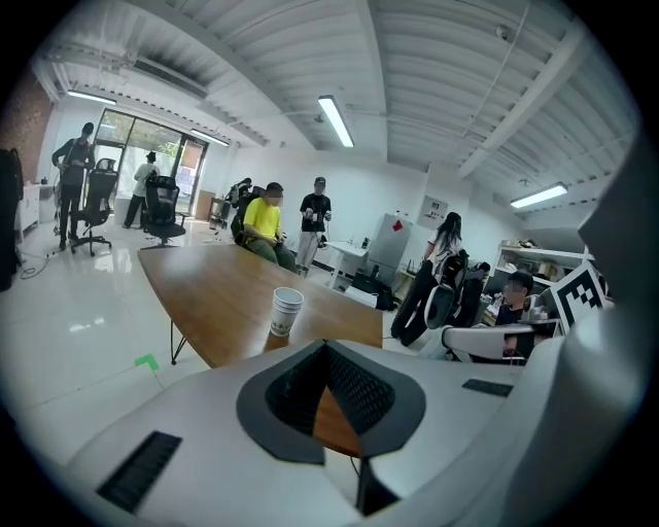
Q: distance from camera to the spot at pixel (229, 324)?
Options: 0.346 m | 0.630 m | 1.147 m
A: 0.346 m
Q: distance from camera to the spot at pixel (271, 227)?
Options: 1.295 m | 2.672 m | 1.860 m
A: 1.860 m
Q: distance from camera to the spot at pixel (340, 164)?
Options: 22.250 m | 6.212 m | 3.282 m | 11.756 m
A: 3.282 m
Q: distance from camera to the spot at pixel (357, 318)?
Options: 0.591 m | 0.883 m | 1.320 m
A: 0.591 m
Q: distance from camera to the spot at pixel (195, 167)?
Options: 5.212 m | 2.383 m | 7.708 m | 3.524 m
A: 3.524 m
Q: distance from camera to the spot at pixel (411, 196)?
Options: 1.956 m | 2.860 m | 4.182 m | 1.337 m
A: 2.860 m
